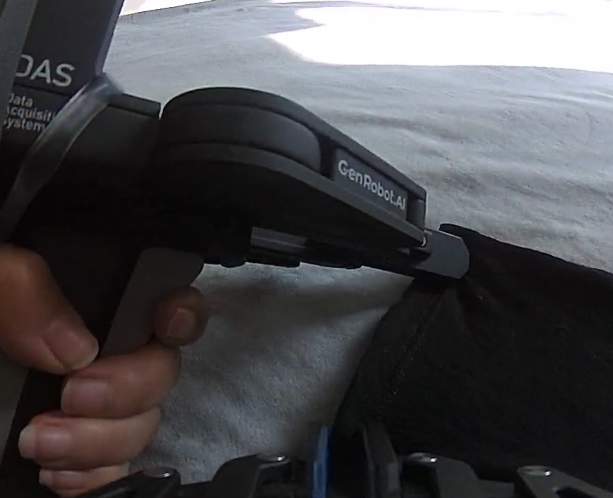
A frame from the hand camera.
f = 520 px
(1) Please tell me the depth of the point at (197, 346) as seen from the camera.
Options: 19.2 cm | 29.4 cm
Solution: 19.2 cm
(2) I'm checking: the point at (379, 233) further than 18 cm from the camera?
Options: No | Yes
Solution: No
(3) please estimate depth for the grey bed at (578, 137)
Options: 19.9 cm | 32.7 cm
Solution: 32.7 cm
(4) Find the distance between the point at (481, 455) and the camera.
Options: 5.3 cm | 13.4 cm | 21.3 cm | 8.5 cm
Solution: 13.4 cm
(5) Guess how far the point at (489, 211) is from the lens.
Options: 13.4 cm | 25.5 cm
Solution: 25.5 cm
(6) Depth estimate for the point at (508, 285), please.
Options: 40.2 cm | 4.5 cm | 9.4 cm | 19.4 cm
Solution: 19.4 cm
